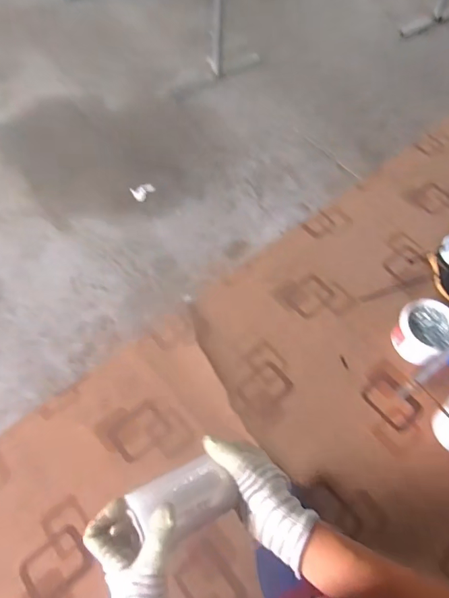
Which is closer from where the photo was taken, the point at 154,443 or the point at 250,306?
the point at 154,443

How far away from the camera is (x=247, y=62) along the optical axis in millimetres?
2266

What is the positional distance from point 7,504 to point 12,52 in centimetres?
205.4

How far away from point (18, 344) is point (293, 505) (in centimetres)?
140.1

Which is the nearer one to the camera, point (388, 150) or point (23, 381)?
point (23, 381)

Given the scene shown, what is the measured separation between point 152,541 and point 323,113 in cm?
225.8

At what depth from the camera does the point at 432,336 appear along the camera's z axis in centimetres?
143.6

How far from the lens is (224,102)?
2021 millimetres

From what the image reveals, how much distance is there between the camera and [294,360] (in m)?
1.496

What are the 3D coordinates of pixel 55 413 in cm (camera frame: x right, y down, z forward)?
(-56.0, 37.3, 143.3)

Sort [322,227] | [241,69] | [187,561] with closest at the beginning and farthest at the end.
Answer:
[187,561] < [322,227] < [241,69]

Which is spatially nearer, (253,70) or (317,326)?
(317,326)

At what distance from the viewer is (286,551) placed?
1.295 feet

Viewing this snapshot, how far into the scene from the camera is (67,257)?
1694mm

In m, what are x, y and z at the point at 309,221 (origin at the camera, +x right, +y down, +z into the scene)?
(0.357, -0.333, 1.780)

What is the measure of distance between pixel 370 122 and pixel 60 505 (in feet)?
7.150

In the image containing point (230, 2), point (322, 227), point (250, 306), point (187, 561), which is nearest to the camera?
point (187, 561)

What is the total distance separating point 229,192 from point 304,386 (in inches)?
35.66

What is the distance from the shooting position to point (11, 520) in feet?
4.094

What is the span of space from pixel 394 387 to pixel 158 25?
2.188 meters

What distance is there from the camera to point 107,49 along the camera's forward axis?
2.196 m

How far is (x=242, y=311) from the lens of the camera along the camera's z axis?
61.80 inches

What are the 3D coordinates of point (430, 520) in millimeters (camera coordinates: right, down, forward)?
(593, 633, 1253)
